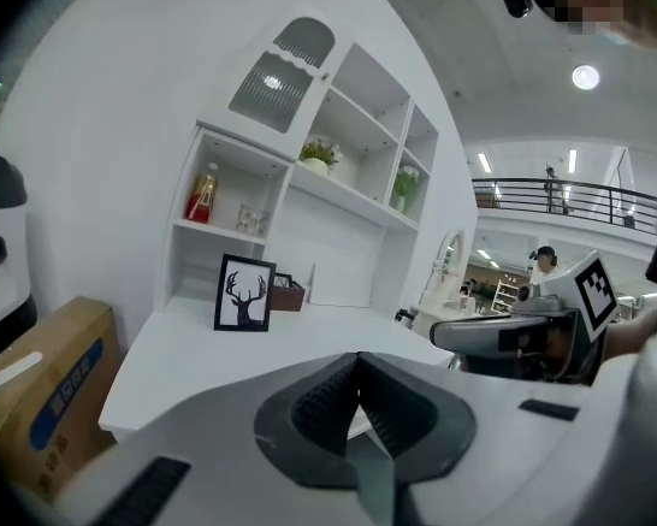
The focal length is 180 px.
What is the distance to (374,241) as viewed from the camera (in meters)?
1.051

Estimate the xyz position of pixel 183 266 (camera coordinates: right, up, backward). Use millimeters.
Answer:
(-552, -15, -608)

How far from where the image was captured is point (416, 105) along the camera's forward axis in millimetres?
680

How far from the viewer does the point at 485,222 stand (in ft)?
9.980

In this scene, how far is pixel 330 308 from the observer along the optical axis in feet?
2.904

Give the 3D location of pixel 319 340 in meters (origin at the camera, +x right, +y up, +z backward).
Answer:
(-0.032, -0.244, -0.554)

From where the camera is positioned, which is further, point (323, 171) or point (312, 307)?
point (312, 307)

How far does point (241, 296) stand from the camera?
48.6 cm

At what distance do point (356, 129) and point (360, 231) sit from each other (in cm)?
51.8

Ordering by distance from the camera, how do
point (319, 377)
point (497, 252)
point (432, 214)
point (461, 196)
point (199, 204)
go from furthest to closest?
point (497, 252) → point (461, 196) → point (432, 214) → point (199, 204) → point (319, 377)

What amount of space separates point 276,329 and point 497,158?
5.465m

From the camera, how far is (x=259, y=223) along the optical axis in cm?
52.1

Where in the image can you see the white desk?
(182, 358)

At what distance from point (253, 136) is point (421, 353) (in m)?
0.905

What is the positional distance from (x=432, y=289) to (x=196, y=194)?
1.727m

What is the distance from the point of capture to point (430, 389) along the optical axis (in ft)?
0.185

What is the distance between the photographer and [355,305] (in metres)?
1.020

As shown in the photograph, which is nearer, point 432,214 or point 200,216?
point 200,216
